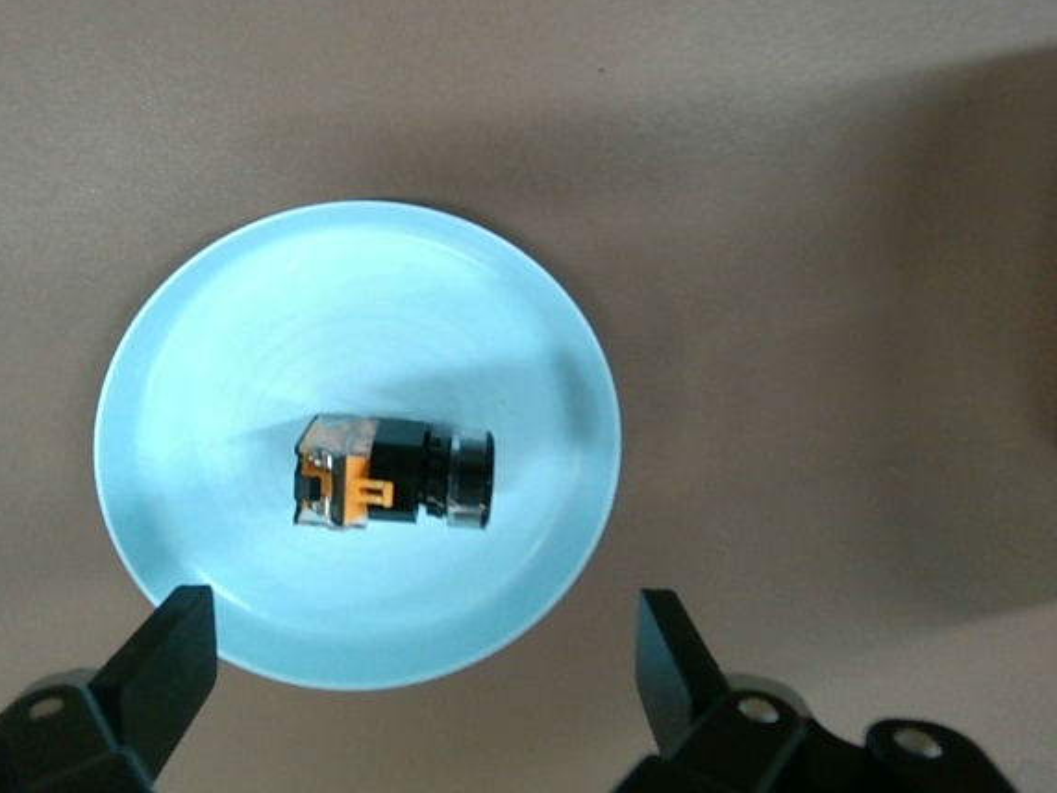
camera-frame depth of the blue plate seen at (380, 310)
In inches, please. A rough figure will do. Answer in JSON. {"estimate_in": 10}
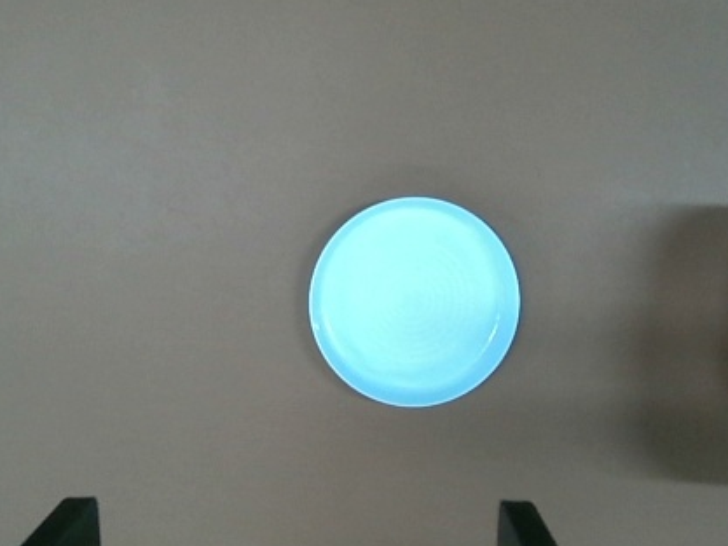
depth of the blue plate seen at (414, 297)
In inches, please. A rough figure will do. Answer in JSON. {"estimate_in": 24}
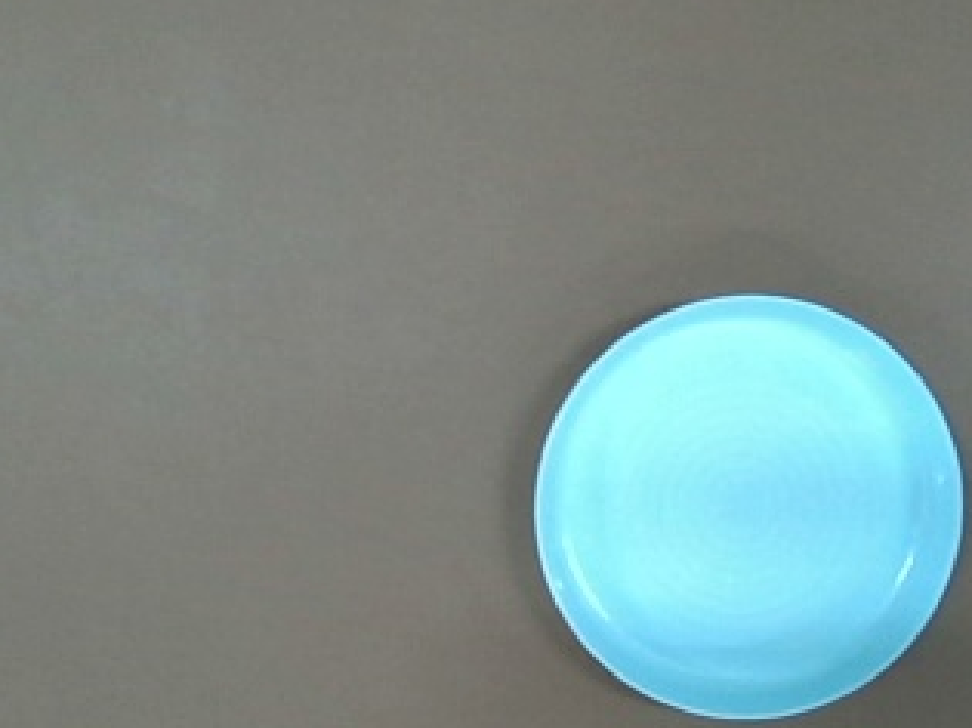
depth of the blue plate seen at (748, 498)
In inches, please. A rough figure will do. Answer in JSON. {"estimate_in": 21}
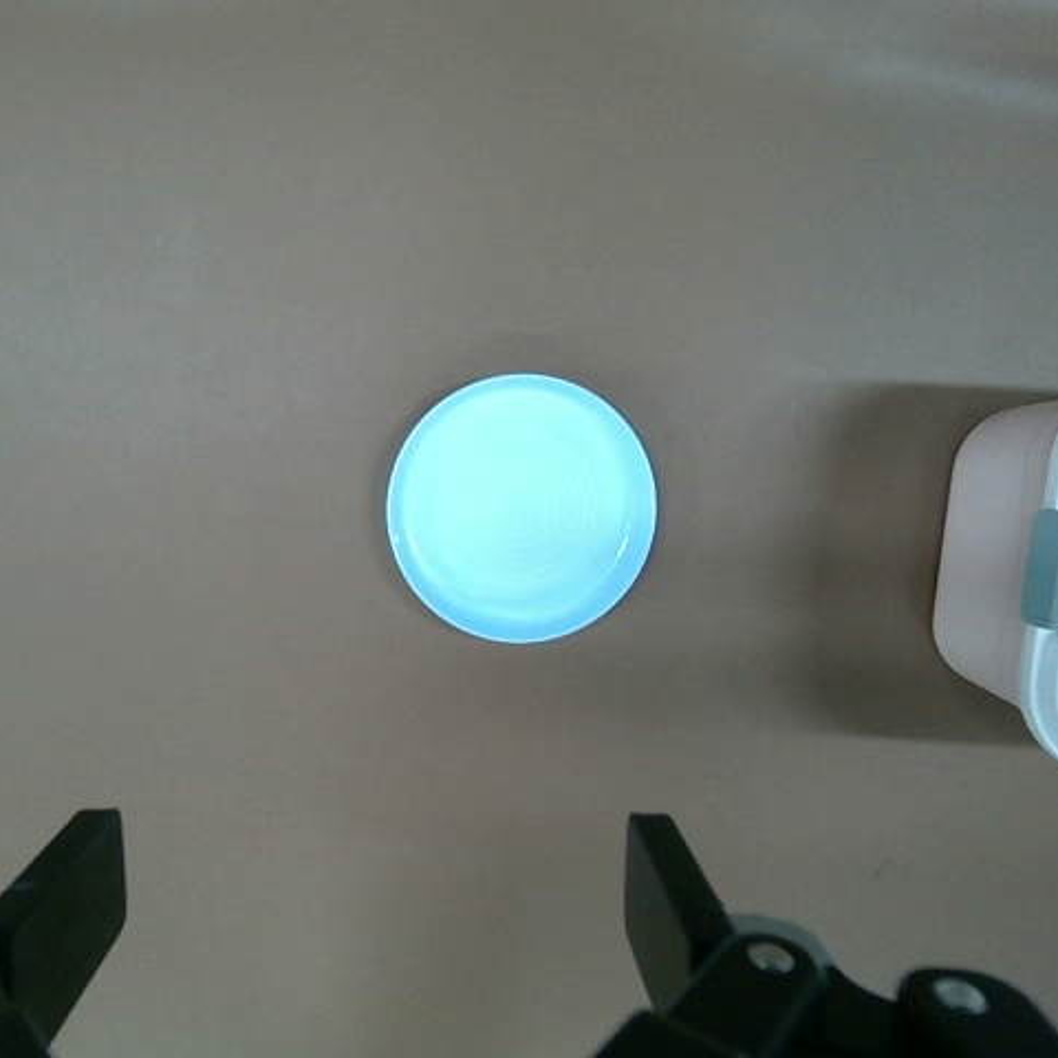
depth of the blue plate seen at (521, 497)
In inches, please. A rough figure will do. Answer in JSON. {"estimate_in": 24}
